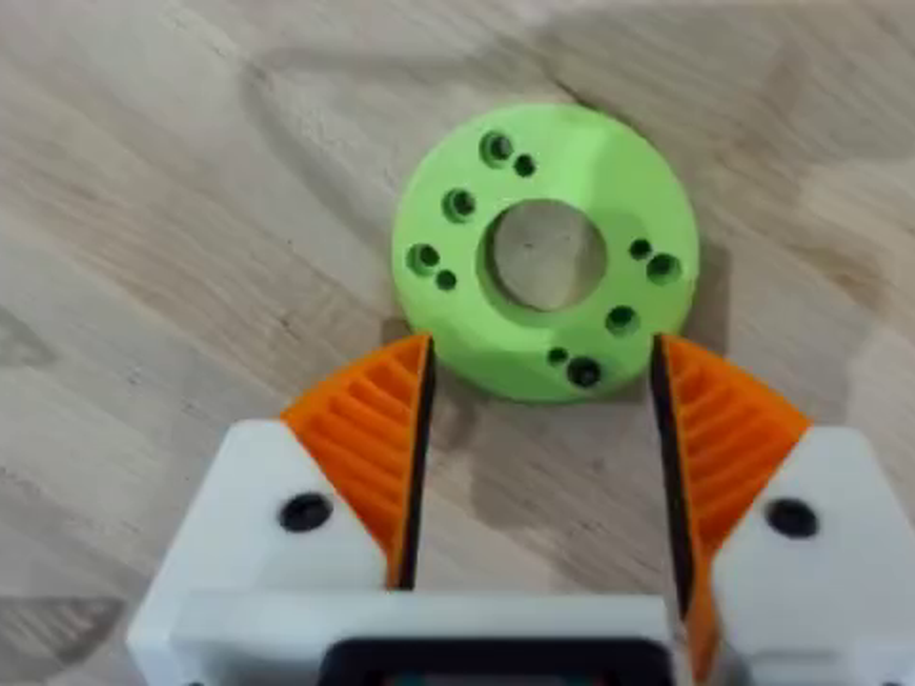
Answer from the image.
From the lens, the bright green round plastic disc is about 192 mm away.
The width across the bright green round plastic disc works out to 88 mm.
